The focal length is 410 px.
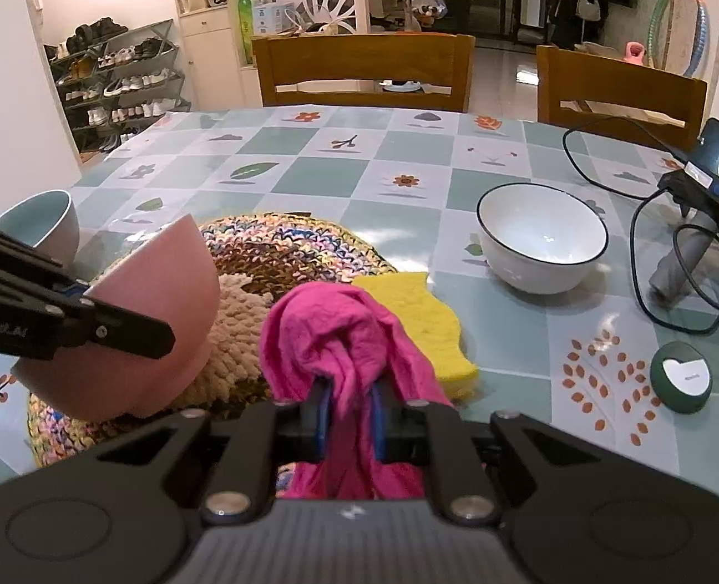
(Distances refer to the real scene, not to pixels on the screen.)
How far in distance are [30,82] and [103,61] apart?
4.401 ft

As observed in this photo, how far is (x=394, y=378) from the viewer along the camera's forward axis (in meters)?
0.143

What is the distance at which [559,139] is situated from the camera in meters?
0.547

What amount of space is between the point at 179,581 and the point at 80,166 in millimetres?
1981

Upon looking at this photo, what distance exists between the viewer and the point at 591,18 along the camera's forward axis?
3231 mm

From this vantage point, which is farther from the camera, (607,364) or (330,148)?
(330,148)

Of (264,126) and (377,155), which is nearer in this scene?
(377,155)

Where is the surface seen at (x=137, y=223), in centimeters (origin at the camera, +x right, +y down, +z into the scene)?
(-26.8, -8.2, 44.7)

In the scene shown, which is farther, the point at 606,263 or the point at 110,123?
the point at 110,123

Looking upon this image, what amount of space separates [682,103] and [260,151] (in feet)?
2.684

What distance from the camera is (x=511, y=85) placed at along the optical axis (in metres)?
3.132

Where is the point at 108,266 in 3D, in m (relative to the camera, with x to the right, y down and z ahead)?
(-0.272, -0.027, 0.393)

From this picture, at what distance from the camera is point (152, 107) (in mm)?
2342

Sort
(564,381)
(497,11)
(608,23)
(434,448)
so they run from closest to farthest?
(434,448) → (564,381) → (608,23) → (497,11)

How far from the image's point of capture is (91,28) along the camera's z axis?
192.9 centimetres

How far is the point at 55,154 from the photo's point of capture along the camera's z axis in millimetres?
1328

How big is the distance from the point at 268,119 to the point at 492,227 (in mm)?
471

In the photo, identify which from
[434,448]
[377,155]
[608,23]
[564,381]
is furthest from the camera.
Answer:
[608,23]

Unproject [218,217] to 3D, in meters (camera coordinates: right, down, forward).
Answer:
(-0.157, -0.084, 0.443)

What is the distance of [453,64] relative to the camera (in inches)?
25.07

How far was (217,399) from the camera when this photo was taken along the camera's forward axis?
0.789ft

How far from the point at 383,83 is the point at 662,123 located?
0.597 m

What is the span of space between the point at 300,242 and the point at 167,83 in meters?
2.629
